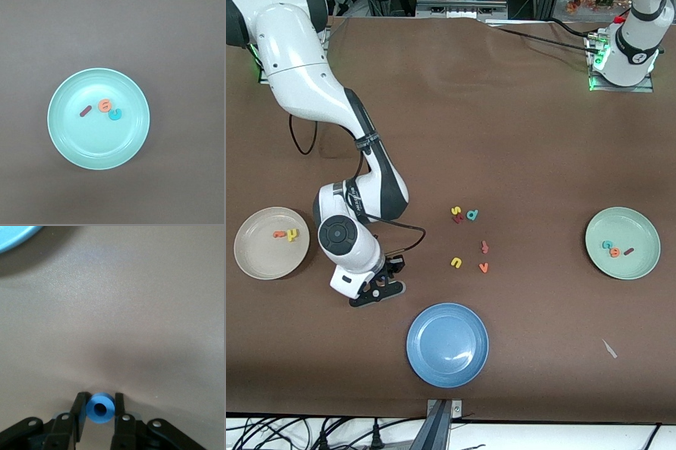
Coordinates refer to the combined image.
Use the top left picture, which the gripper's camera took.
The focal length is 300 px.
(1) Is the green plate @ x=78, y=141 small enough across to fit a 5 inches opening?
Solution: No
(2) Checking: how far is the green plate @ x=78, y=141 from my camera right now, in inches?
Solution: 23.1 inches
